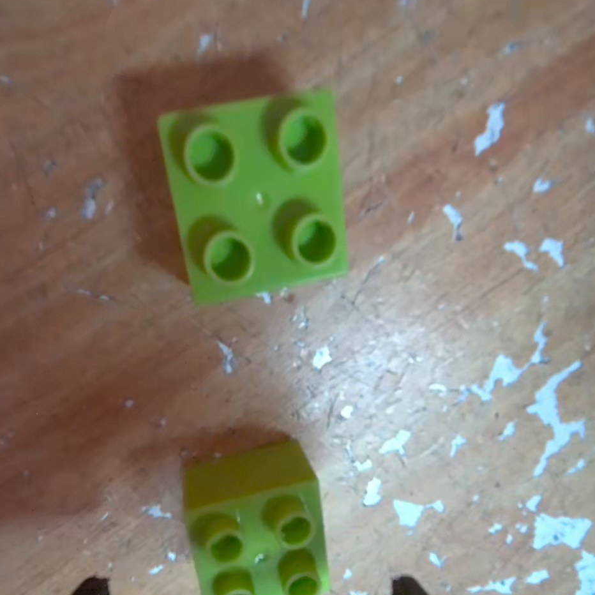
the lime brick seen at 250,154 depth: 76 mm
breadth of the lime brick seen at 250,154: 31 mm
